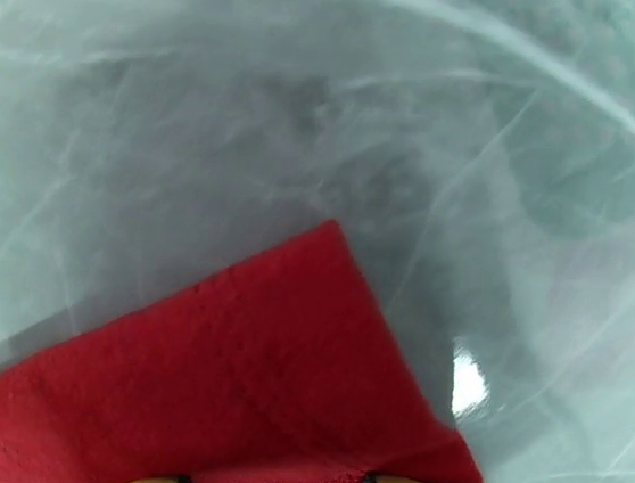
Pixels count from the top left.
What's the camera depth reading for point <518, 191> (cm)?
7.8 cm
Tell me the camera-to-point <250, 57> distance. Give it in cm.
7.0 cm
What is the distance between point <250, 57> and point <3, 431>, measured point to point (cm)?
9.5 cm
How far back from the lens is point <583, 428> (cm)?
9.3 cm
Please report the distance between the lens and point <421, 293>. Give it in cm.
8.2 cm
